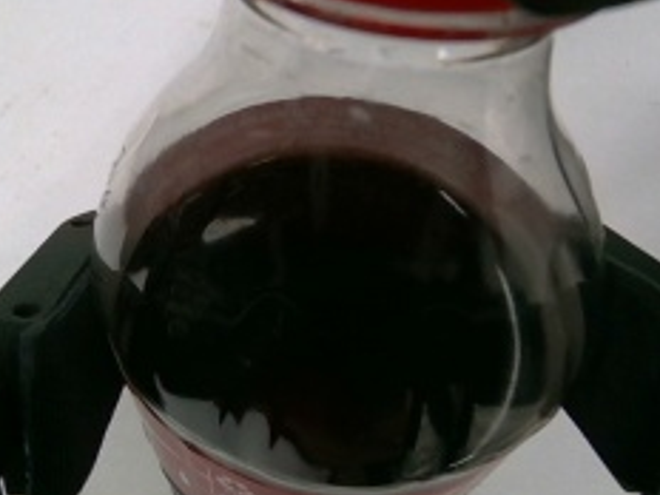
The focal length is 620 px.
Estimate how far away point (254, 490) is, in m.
0.078
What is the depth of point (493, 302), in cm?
6.9
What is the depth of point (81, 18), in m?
0.293
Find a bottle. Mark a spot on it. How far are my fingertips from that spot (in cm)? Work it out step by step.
Where the fingertips would meet: pixel (340, 277), depth ≈ 11.2 cm
Bottle: pixel (348, 234), depth ≈ 6.6 cm
Forward = object depth - fingertip depth = 6.6 - 11.2 = -4.6 cm
Right of the fingertips ≈ -0.4 cm
Down from the fingertips ≈ -0.7 cm
Distance = √(forward² + right² + down²) = √((-4.6)² + (-0.4)² + (-0.7)²) = 4.7 cm
